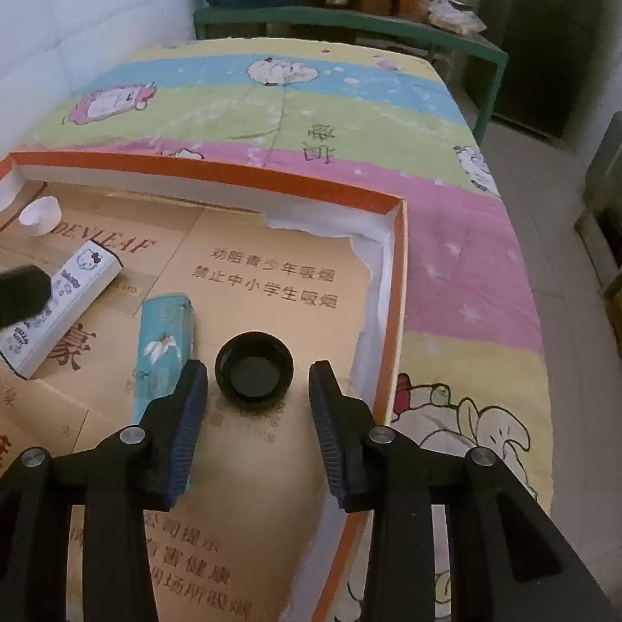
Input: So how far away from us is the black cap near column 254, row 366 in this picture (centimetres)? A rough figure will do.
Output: 14 cm or so.
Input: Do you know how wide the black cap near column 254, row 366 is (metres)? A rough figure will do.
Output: Around 0.03 m across.
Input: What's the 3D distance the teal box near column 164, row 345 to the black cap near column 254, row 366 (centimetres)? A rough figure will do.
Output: About 4 cm apart.
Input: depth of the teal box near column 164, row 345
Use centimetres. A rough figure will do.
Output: Around 13 cm.
